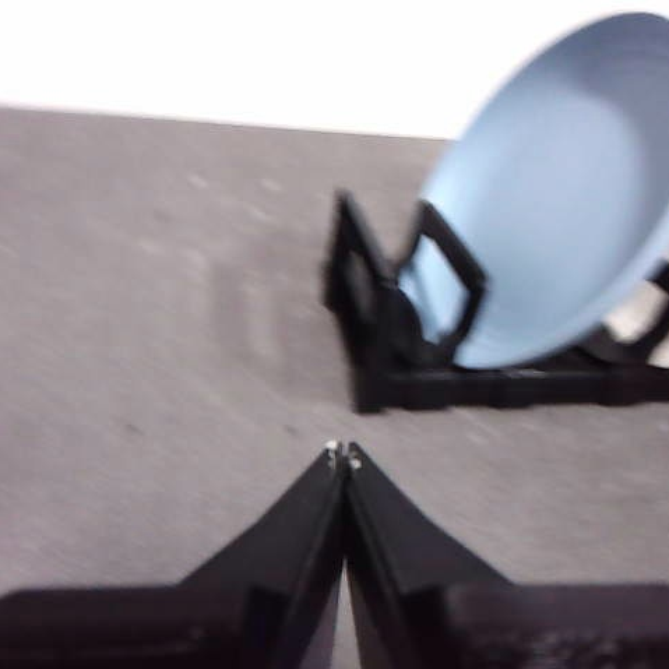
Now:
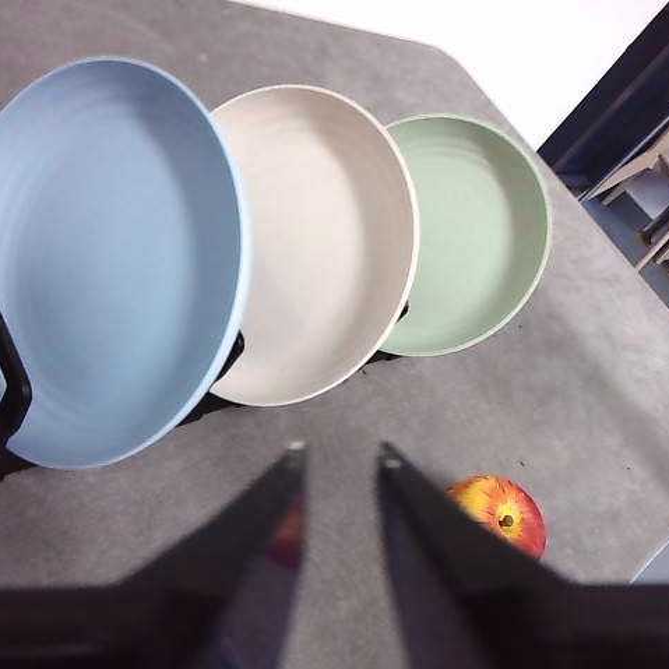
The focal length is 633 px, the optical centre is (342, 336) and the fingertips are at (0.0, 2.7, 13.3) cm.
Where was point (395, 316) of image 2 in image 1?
out of view
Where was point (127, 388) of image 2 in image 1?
[568, 298]
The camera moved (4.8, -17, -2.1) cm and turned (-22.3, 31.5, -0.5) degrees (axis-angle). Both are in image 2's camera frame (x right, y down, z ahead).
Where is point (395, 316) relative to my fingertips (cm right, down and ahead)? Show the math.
In image 1: out of view, so can't triangulate
Depth by eye ≈ 35.5 cm
Right of the camera = (x - centre x) × depth / focal length = (395 - 342) × 35.5 / 633 = 3.0 cm
Down from the camera = (y - centre y) × depth / focal length = (316 - 336) × 35.5 / 633 = -1.1 cm
From the fingertips = (right, down, depth) - fingertips = (3.0, -1.1, 35.5) - (0.0, 2.7, 13.3) = (3.0, -3.8, 22.2) cm
Is that point where the fingertips would close? no
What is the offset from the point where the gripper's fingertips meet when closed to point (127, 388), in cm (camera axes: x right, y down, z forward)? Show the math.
In image 1: (568, 298)
Lens distortion: small
Without the rotation = (568, 298) rotated by (22.3, -31.5, 0.5) degrees = (211, 32)
Disparity in y = 32 - 388 = -356 px
Pixels from centre = 32 - 336 = -304 px
Depth = (focal length × move down - pixels from centre × move ahead) / disparity = (633 × (-17) - (-304) × (-2.1)) / (-356) = (-10761 - 638.4) / (-356) = -11399.4 / (-356) = 32.0 cm
Right of the camera = (x - centre x) × depth / focal length = (127 - 342) × 32.0 / 633 = -10.9 cm
Down from the camera = (y - centre y) × depth / focal length = (388 - 336) × 32.0 / 633 = 2.6 cm
From the fingertips = (right, down, depth) - fingertips = (-10.9, 2.6, 32.0) - (0.0, 2.7, 13.3) = (-10.9, -0.1, 18.7) cm
Is that point where the fingertips would close? no
